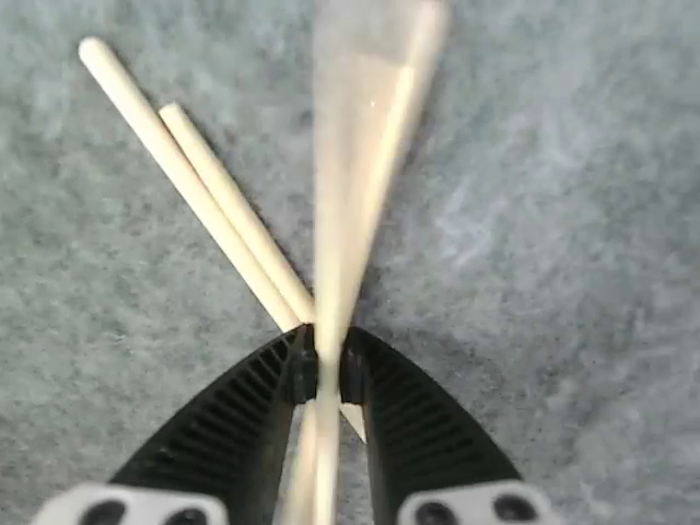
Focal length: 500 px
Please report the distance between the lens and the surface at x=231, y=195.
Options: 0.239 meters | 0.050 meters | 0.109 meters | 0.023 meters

0.109 meters

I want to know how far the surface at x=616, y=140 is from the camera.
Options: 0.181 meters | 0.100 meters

0.100 meters

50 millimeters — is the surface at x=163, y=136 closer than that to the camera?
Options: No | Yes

No

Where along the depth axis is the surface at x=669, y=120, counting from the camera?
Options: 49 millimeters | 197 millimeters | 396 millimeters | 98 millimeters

98 millimeters

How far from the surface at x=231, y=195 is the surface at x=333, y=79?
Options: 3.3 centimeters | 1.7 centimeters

3.3 centimeters

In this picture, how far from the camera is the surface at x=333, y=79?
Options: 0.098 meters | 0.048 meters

0.098 meters

